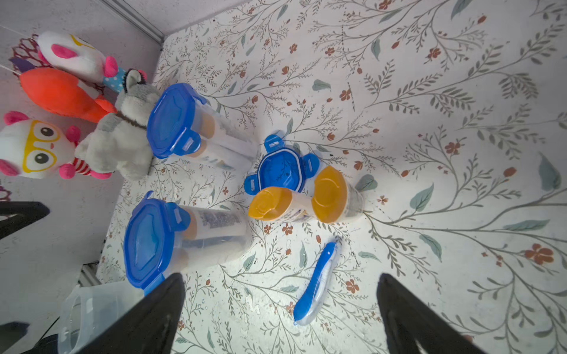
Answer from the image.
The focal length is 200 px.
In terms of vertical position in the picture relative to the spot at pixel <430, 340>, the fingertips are further up.
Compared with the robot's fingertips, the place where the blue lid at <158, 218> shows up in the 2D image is higher.
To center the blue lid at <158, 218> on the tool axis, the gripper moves 13.0 centimetres left and 4.4 centimetres down.
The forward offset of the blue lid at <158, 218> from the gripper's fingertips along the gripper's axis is 10.2 centimetres.
